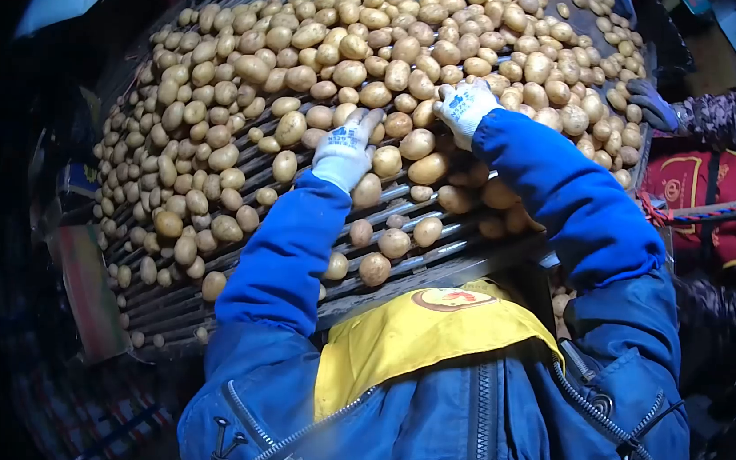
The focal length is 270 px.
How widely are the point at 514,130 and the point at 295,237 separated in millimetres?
281

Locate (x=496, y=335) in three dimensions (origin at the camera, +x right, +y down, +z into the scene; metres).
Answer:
(0.078, 0.066, 0.146)

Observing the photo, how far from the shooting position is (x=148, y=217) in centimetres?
53.4

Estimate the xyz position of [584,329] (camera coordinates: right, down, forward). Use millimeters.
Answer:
(191, 91, 174)

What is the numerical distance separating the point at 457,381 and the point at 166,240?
2.130 ft

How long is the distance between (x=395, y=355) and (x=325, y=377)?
7.0 cm

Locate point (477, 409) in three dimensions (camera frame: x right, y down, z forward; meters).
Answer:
(0.063, 0.106, 0.126)

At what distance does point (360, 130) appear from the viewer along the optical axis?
37.8cm

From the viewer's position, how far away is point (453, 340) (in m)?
0.159

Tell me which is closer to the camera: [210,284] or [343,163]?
[343,163]

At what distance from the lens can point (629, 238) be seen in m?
0.159

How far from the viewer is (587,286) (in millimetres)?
197

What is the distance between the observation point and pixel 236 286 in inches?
11.16

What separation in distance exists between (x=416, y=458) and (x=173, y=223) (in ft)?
1.863

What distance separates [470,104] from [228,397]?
1.361 ft

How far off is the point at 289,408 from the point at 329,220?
23.4 cm

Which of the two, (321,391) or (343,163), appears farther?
(343,163)

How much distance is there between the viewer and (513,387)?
12.5cm

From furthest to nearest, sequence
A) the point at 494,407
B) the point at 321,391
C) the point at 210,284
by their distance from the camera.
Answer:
the point at 210,284 → the point at 321,391 → the point at 494,407

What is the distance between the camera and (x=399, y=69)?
40.0 centimetres

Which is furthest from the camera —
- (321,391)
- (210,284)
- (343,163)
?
(210,284)

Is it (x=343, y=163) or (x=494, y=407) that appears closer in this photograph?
(x=494, y=407)

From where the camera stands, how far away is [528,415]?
0.107m
